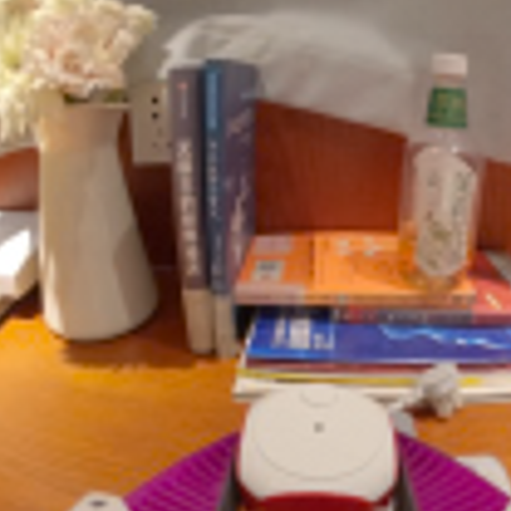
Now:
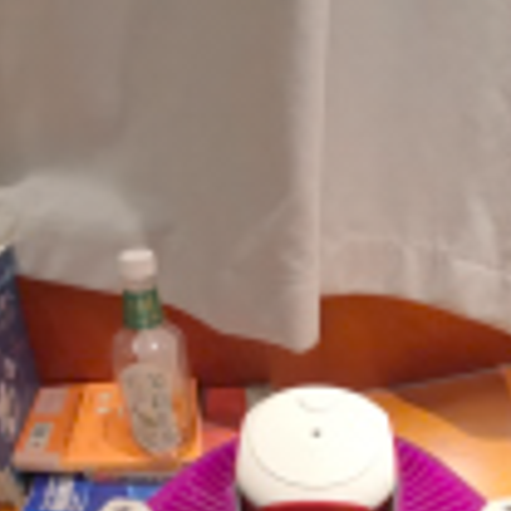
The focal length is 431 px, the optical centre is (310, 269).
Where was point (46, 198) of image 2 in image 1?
[303, 28]
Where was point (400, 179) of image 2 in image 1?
out of view
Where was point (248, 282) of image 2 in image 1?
out of view
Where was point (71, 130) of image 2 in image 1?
out of view
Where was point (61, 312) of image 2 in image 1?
[303, 145]
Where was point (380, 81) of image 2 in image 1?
out of view
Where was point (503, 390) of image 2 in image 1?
out of view
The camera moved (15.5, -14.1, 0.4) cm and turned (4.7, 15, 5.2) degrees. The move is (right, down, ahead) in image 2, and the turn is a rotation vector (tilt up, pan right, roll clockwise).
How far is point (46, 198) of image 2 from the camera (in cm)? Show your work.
Same point in image 1: (303, 28)
Lens distortion: too large to triangulate
Estimated depth ≈ 40.8 cm
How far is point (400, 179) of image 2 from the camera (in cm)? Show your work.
Same point in image 1: out of view, so can't triangulate
Estimated depth ≈ 47.4 cm
